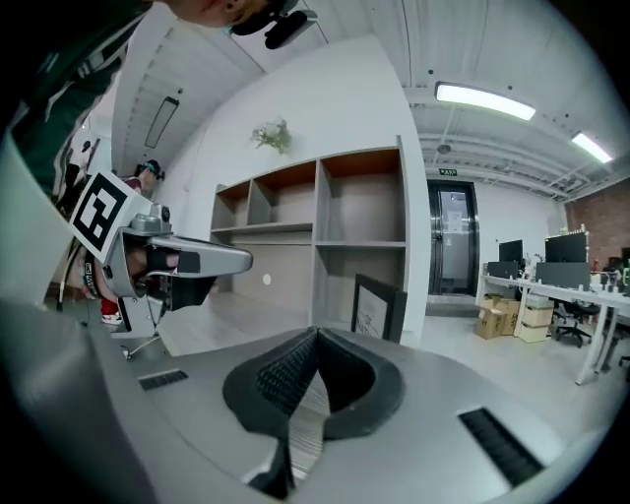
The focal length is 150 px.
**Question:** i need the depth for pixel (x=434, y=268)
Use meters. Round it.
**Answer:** 3.6

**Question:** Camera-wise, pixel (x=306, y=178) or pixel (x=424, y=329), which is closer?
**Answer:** pixel (x=306, y=178)

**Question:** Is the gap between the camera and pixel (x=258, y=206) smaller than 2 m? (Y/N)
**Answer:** Y

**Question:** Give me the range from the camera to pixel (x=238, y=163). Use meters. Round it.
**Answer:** 1.2

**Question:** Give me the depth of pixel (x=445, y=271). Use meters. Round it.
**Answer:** 3.5

